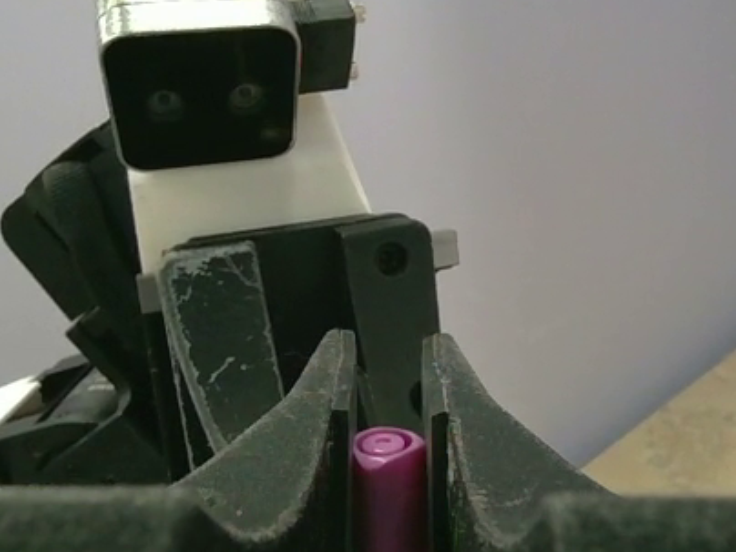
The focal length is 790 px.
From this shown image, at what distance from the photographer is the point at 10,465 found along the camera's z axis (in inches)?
10.62

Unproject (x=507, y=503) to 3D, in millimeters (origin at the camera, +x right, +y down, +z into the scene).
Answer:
(13, 21, 73)

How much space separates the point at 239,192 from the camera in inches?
7.13

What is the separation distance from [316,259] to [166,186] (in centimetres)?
3.8

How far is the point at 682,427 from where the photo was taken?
0.680 meters

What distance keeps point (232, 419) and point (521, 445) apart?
0.250 ft

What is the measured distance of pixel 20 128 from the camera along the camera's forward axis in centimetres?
60.5

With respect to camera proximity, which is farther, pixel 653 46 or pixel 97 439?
pixel 653 46

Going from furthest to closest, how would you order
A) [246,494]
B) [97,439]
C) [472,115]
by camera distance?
[472,115]
[97,439]
[246,494]

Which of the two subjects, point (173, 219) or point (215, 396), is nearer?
point (215, 396)

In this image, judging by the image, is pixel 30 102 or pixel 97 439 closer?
pixel 97 439

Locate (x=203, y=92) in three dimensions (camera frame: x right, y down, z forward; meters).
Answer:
(-0.035, -0.040, 0.171)

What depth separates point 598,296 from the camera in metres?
0.799

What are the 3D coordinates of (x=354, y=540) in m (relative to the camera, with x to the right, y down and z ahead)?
(-0.002, 0.036, 0.108)

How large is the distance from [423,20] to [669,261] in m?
0.365

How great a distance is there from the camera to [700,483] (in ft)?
2.021

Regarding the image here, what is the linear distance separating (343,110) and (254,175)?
515 mm

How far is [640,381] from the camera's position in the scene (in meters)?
0.833

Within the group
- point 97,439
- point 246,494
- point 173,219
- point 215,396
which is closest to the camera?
point 246,494

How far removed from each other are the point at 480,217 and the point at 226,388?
60.7 centimetres

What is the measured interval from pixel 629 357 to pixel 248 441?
78.9cm

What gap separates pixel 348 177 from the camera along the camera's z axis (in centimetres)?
18.4

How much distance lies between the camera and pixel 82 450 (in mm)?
261
